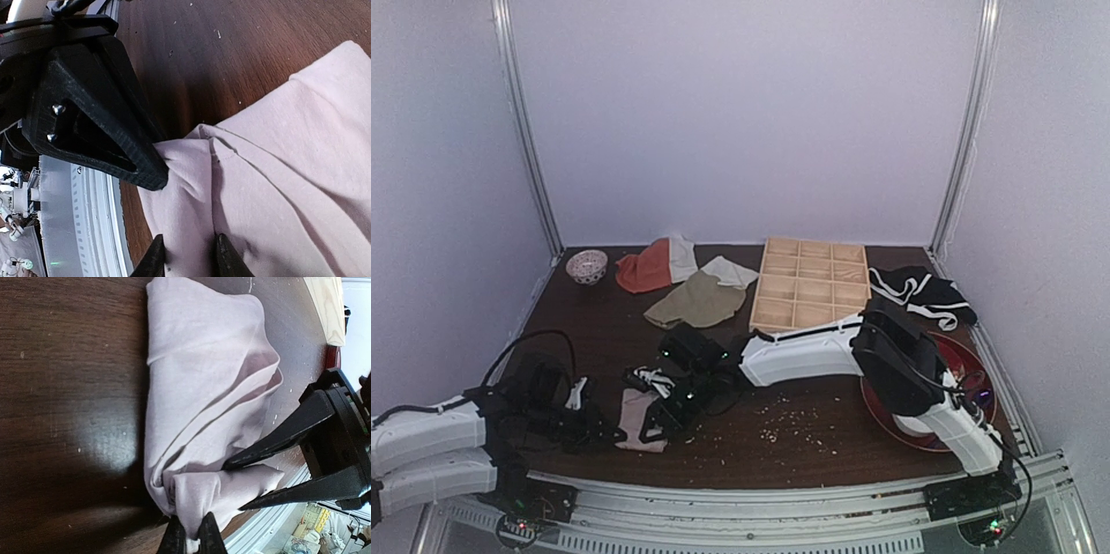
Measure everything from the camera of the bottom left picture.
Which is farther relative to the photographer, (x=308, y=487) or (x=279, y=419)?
(x=279, y=419)

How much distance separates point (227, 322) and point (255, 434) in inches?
3.07

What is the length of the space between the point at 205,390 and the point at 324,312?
1.204 ft

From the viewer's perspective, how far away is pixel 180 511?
0.079 meters

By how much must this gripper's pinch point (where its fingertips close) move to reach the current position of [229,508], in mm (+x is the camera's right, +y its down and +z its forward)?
(20, -5, 3)

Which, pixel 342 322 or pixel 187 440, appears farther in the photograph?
pixel 342 322

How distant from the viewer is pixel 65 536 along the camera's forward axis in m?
0.063

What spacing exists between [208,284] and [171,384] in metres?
0.065

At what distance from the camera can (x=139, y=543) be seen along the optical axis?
0.095 metres

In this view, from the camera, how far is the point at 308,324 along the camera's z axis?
23.9cm

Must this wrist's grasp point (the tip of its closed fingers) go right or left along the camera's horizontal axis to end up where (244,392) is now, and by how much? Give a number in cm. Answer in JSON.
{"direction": "right", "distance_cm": 3.2}

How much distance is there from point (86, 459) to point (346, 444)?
0.445ft

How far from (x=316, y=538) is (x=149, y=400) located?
91.9cm

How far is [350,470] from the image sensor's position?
0.268ft

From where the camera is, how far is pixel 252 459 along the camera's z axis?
0.107 m

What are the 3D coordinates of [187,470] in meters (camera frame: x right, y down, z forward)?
(-0.002, 0.025, 0.097)

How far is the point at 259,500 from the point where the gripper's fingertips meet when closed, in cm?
4.1

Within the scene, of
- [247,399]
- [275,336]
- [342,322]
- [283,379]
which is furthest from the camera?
[342,322]

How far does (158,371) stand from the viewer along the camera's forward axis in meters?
0.078

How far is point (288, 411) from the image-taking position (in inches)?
8.52

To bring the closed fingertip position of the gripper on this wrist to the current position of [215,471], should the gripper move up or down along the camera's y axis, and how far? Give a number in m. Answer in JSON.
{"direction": "up", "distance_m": 0.022}

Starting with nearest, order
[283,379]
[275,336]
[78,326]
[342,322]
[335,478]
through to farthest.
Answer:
1. [78,326]
2. [335,478]
3. [275,336]
4. [283,379]
5. [342,322]

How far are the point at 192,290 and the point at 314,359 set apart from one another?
305 mm

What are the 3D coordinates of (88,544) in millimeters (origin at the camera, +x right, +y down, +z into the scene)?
(-49, 59, 71)

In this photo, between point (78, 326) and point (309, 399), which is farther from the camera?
point (309, 399)

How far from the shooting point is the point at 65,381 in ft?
0.185

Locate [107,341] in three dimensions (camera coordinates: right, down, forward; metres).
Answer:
(-0.031, -0.030, 0.064)
